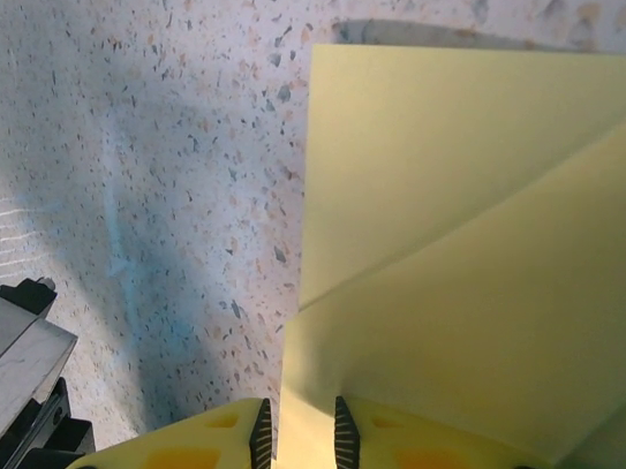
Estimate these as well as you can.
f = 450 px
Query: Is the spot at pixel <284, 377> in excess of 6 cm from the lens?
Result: Yes
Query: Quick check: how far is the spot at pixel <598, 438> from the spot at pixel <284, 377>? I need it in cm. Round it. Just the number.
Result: 7
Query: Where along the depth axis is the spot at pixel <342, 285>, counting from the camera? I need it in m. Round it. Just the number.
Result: 0.09
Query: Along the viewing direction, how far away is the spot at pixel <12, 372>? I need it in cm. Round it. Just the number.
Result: 8
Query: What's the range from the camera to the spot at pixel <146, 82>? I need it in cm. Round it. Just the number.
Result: 13
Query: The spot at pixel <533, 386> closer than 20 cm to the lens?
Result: Yes
